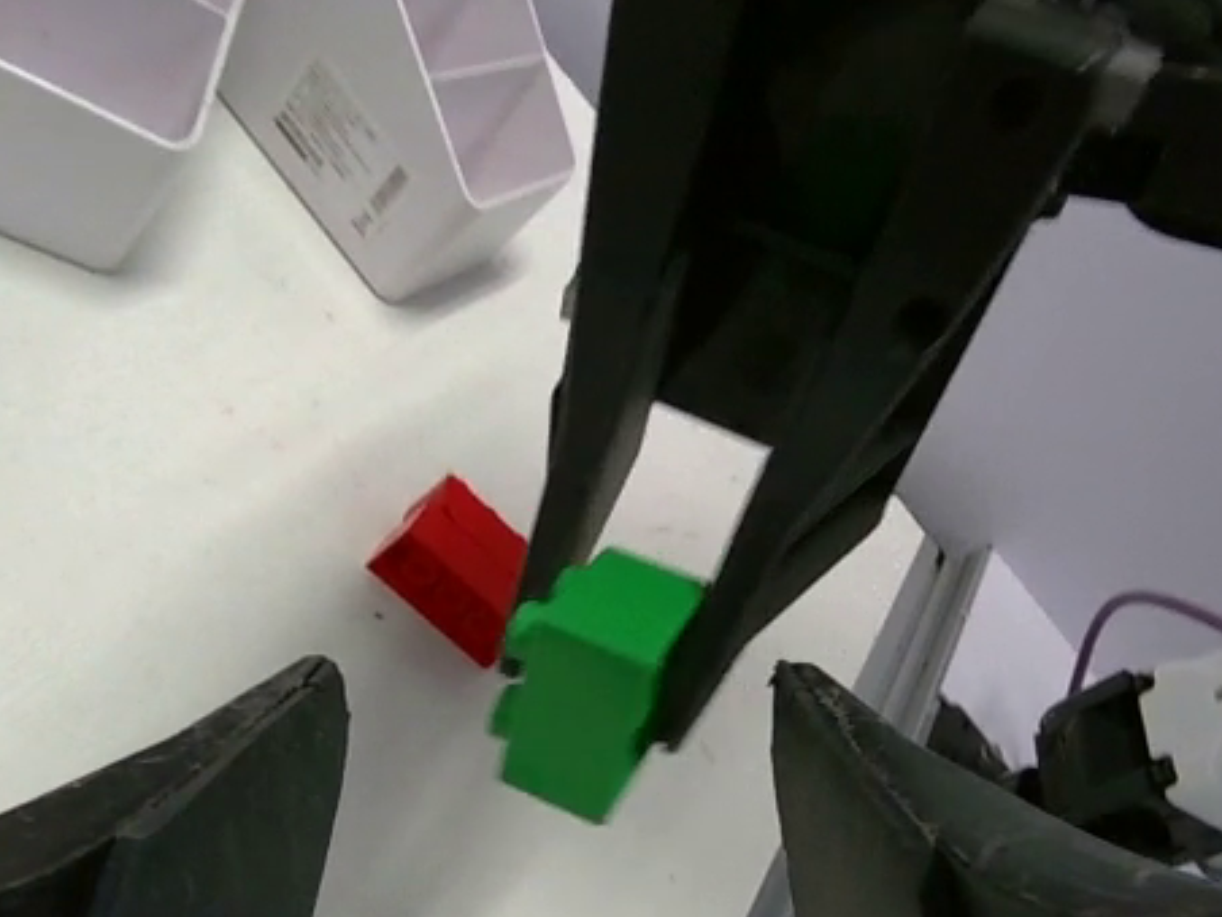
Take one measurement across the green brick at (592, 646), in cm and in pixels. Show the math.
Physical size: about 4.2 cm
Edge pixels: (539, 795), (626, 554)
Apparent size = sqrt((626 - 539)^2 + (795 - 554)^2) = 256 px
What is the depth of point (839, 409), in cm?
16.8
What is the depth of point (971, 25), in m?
0.14
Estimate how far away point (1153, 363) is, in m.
0.67
